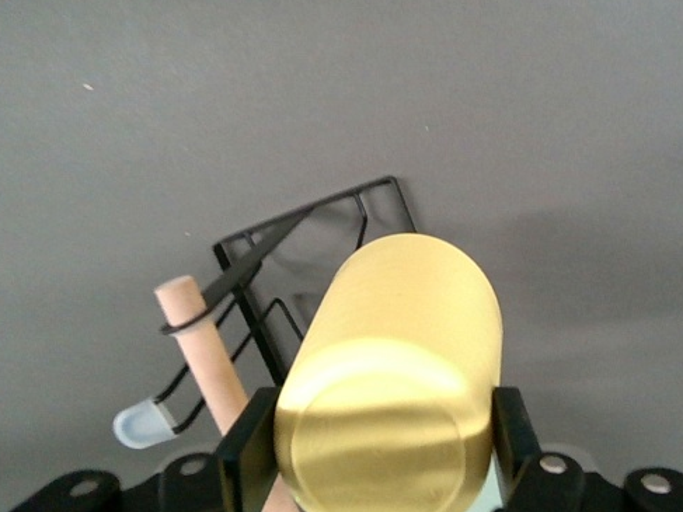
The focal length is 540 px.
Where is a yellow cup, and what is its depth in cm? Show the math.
Location: (382, 422)
Edges: (287, 378), (490, 399)
Size in pixels = sqrt((490 - 287)**2 + (399 - 378)**2) = 204 px
Physical size ~ 5.1 cm
Distance = focal length * physical size / size in pixels = 540 * 5.1 / 204 = 13.5 cm
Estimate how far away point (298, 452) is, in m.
0.133
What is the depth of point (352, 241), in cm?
36.5
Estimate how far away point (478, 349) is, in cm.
14.8
